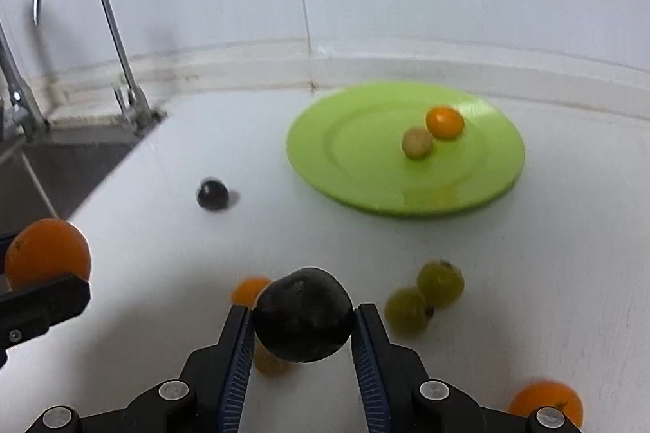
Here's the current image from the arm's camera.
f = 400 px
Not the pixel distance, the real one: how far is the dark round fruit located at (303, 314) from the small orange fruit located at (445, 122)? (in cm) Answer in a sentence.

Measured in 3D, the distance from the dark round fruit located at (303, 314) to the small orange fruit located at (445, 122) is 29.2 centimetres.

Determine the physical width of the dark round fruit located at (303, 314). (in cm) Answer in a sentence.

In reality, the dark round fruit located at (303, 314) is 3.0 centimetres wide.

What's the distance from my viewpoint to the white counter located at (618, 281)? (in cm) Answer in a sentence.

Along the camera's viewing axis, the white counter is 21.5 centimetres out.

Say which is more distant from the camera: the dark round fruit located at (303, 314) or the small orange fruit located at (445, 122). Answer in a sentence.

From the camera's viewpoint, the farther of the dark round fruit located at (303, 314) and the small orange fruit located at (445, 122) is the small orange fruit.

